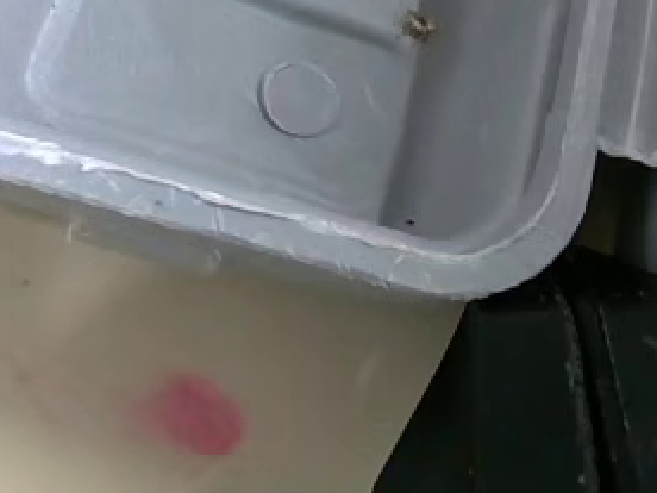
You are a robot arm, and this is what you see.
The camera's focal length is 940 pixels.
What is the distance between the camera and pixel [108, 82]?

about 3.8in

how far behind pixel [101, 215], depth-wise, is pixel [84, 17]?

about 0.9in

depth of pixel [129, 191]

about 2.7in

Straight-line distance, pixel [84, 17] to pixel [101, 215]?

about 1.2in

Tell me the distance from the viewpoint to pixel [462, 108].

about 3.7in

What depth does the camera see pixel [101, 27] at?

about 3.8in

